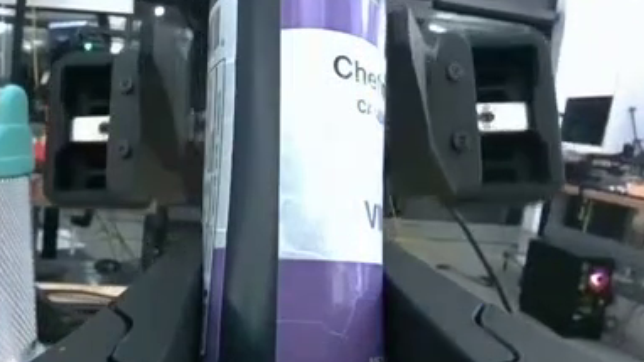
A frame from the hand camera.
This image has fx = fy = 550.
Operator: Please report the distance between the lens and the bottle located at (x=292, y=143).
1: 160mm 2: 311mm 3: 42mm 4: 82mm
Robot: 4
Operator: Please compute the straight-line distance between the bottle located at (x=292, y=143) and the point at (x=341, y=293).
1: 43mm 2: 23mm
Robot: 2
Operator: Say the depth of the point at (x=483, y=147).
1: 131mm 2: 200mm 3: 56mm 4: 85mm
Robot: 2
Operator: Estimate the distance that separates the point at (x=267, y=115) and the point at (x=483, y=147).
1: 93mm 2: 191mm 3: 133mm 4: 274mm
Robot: 3
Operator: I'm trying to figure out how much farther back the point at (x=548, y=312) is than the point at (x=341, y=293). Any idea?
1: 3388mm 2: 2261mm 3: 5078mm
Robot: 1
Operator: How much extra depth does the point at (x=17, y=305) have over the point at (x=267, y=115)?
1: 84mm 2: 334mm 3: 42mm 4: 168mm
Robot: 2
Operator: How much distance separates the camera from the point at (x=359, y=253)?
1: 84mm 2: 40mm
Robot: 1
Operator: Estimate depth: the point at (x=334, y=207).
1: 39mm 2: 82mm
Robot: 2
